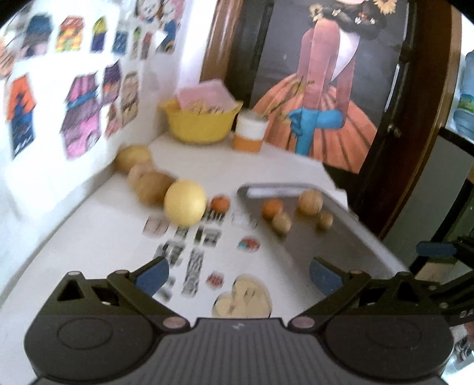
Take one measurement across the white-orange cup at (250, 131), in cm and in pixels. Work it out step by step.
Actual span ≈ 7.5 cm
Edges: (235, 128), (264, 134)
Apparent span = sqrt((264 - 235)^2 + (134 - 128)^2) = 30 px
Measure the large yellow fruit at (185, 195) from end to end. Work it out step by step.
Actual span ≈ 5.9 cm
Edges: (182, 225), (188, 180)
Apparent span = sqrt((188 - 182)^2 + (225 - 180)^2) = 45 px
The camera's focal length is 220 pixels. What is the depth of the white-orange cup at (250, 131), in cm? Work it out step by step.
Distance = focal length * actual span / apparent span = 220 * 7.5 / 30 = 55.0 cm
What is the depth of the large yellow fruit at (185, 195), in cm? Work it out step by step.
Distance = focal length * actual span / apparent span = 220 * 5.9 / 45 = 28.8 cm
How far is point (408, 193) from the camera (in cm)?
72.7
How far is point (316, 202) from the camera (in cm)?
36.6
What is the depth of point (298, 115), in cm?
83.2
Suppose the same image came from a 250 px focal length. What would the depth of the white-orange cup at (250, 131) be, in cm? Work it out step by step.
Distance = focal length * actual span / apparent span = 250 * 7.5 / 30 = 62.5 cm
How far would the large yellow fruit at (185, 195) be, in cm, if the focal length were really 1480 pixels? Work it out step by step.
Distance = focal length * actual span / apparent span = 1480 * 5.9 / 45 = 194.0 cm
